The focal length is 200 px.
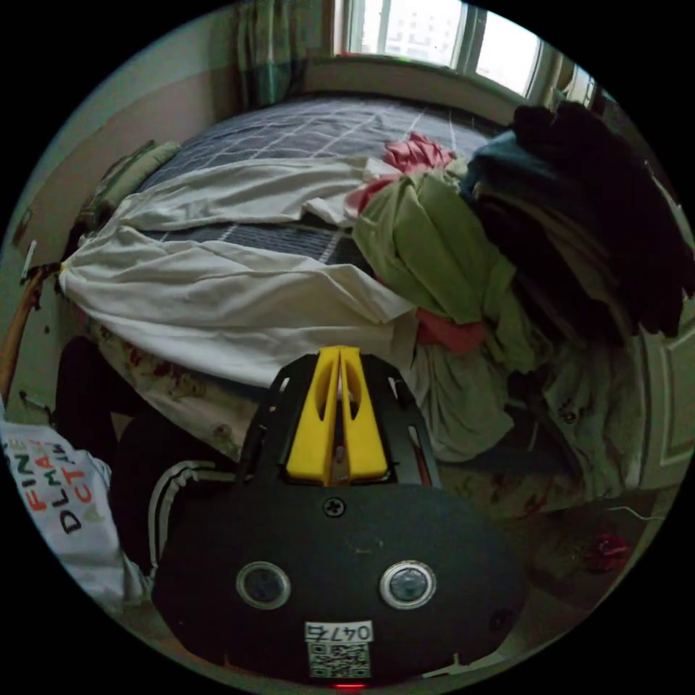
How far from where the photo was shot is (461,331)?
0.577ft

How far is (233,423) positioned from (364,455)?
7.67 inches

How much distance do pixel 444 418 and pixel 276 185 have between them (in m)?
0.445

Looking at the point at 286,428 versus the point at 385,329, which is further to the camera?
the point at 385,329

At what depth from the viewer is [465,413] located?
0.189m

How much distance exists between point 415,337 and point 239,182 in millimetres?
462

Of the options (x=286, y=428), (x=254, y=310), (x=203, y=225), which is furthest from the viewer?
(x=203, y=225)

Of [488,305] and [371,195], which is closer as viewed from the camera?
[488,305]

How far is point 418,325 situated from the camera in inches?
8.47

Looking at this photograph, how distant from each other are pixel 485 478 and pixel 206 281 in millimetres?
430

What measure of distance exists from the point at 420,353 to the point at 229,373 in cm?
20.8

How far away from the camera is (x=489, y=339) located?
18.4cm

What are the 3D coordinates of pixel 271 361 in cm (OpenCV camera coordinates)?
(-8.4, 1.0, 20.9)

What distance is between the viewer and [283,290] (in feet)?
0.690

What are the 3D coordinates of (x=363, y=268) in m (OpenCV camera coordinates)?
(0.018, -0.107, 0.248)

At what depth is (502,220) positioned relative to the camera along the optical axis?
5.48 inches

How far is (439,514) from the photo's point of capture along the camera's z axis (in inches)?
1.64

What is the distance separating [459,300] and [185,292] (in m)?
0.332

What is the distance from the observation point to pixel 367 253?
213 mm

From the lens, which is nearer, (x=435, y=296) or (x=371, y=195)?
(x=435, y=296)

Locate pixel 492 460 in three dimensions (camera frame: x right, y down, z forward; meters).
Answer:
(0.170, 0.128, 0.186)

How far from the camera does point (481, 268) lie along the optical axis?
163 mm

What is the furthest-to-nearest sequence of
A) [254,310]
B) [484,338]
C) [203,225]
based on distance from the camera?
[203,225], [254,310], [484,338]
